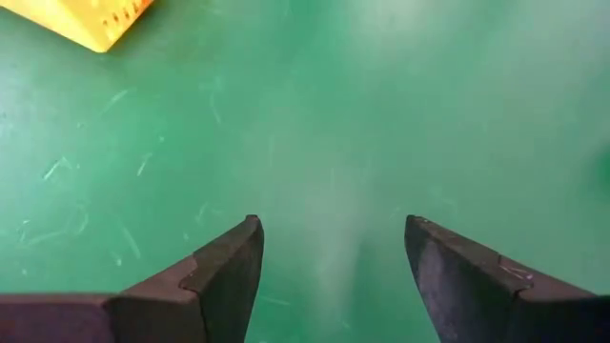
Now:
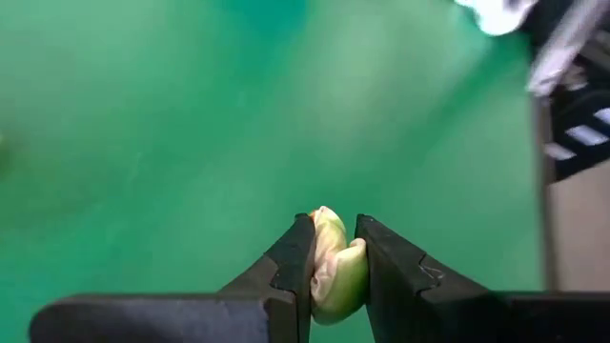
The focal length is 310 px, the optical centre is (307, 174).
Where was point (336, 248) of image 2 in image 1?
moved
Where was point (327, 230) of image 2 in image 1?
moved
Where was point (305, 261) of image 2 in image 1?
on the gripper
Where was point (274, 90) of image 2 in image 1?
out of view
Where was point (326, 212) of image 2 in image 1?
moved
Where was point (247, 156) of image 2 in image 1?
out of view
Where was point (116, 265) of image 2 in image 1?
[298, 34]
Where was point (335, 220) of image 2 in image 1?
moved
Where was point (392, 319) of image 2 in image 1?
on the gripper
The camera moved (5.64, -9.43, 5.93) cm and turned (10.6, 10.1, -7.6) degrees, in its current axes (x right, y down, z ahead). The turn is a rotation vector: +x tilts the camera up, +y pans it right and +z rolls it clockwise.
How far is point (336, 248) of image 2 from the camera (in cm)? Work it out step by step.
In image 1: it moved, so can't triangulate
Depth by eye: about 9.2 cm
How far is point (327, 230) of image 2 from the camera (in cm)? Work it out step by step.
In image 1: it moved, so can't triangulate
Depth by eye: about 9.7 cm
